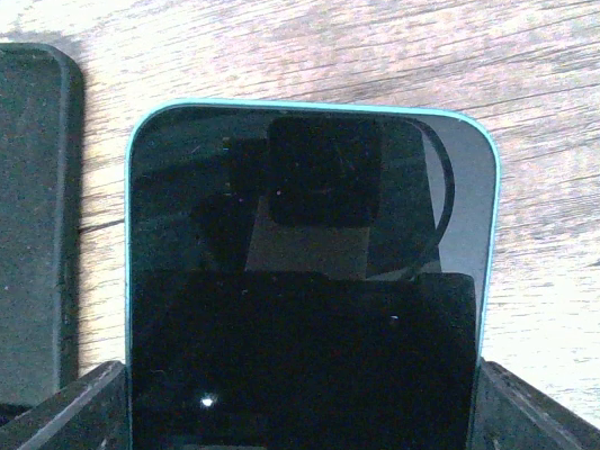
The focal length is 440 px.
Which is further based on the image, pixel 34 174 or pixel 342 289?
pixel 34 174

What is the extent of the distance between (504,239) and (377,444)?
93mm

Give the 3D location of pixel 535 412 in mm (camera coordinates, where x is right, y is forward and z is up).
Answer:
(38, 70, -30)

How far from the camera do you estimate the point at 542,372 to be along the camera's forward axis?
15.0cm

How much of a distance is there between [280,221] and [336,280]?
16mm

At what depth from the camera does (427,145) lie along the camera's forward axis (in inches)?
3.27

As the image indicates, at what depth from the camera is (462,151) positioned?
83mm

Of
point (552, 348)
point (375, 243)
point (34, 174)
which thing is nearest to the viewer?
point (375, 243)

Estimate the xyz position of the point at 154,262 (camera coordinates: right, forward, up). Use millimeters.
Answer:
(-28, 85, -7)

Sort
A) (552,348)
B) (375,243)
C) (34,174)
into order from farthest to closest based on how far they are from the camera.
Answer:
(34,174), (552,348), (375,243)

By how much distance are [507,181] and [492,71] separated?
0.127ft

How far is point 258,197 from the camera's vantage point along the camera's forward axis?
0.276 feet

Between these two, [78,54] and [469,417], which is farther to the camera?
[78,54]

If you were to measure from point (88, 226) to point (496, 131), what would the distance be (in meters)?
0.158

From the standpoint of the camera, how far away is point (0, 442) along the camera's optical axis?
0.059m

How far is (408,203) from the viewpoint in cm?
8.3

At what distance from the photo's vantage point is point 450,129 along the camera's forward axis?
0.083 meters

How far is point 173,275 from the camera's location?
0.280 ft

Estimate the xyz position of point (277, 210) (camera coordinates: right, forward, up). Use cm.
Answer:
(-0.4, 8.4, 0.3)

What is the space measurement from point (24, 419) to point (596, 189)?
6.67 inches

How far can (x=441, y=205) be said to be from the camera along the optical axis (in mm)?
84

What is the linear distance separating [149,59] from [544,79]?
14.4 cm

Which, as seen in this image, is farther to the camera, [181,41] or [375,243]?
[181,41]
